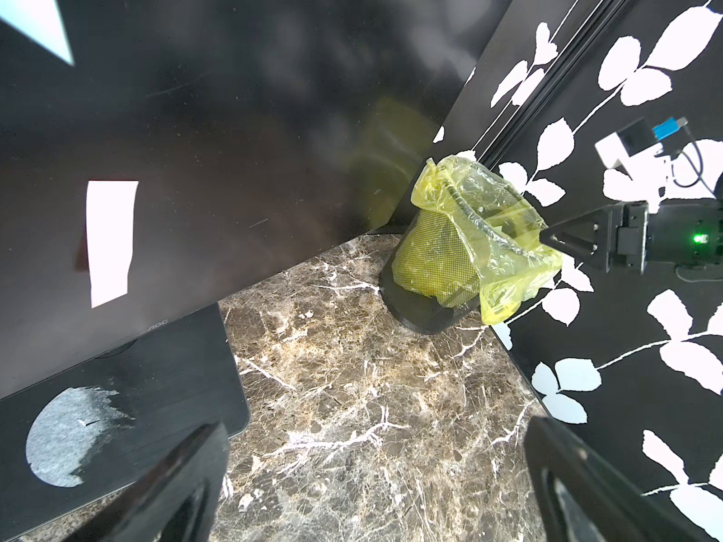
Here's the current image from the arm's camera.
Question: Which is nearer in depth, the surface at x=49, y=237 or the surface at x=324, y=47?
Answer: The closer one is the surface at x=49, y=237.

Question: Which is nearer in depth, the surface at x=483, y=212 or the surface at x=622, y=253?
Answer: The closer one is the surface at x=622, y=253.

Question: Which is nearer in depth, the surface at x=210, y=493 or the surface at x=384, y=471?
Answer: The closer one is the surface at x=210, y=493.

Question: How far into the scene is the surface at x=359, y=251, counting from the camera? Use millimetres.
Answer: It's 701 mm away.

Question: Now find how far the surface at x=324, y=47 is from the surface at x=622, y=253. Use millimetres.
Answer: Looks like 344 mm.

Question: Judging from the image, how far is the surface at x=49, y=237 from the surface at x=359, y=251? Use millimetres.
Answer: Around 573 mm.

